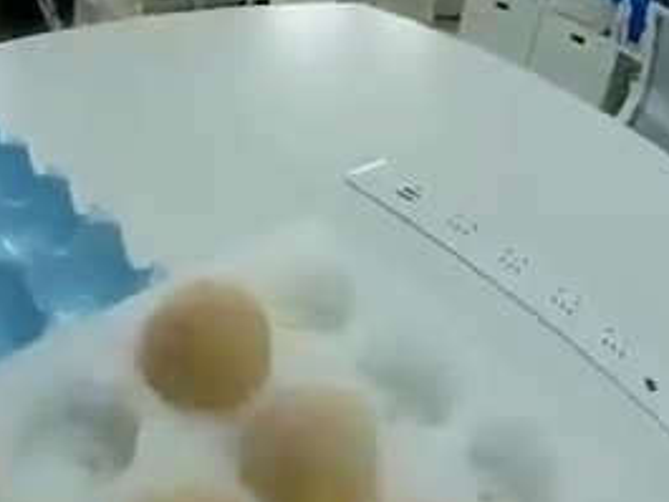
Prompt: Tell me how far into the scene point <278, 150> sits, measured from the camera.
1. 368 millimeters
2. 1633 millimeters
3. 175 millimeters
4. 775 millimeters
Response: 1. 368 millimeters

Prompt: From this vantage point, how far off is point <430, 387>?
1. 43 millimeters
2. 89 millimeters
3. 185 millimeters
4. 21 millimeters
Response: 3. 185 millimeters

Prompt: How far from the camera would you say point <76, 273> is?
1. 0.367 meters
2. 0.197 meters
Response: 2. 0.197 meters

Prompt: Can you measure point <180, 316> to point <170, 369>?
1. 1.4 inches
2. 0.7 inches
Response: 2. 0.7 inches

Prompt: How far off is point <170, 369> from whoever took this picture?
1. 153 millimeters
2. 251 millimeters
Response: 1. 153 millimeters

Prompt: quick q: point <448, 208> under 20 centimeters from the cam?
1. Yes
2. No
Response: 2. No

